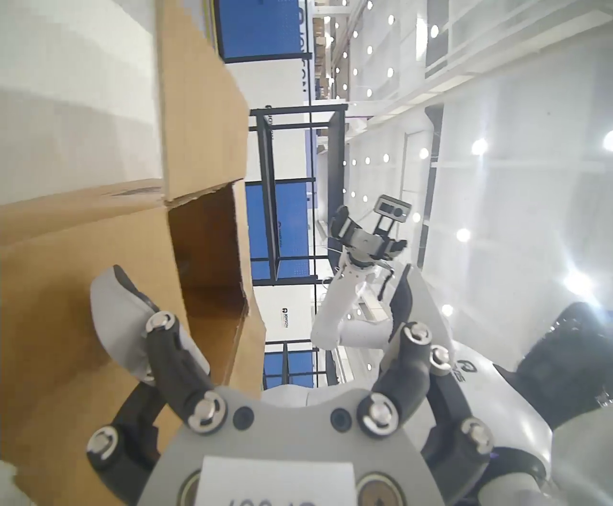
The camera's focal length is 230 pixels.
depth reading for pixel x=357, y=76:
525 centimetres
pixel x=254, y=234 camera distance:
336 centimetres
pixel x=307, y=231 depth value:
335 centimetres
